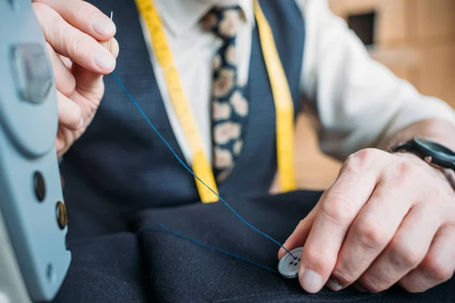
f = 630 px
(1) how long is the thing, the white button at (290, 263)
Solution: 0.8 inches.
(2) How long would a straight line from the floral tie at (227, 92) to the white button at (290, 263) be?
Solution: 12.1 inches.
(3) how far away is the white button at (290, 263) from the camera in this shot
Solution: 15.6 inches.
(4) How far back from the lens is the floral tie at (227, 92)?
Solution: 26.4 inches.
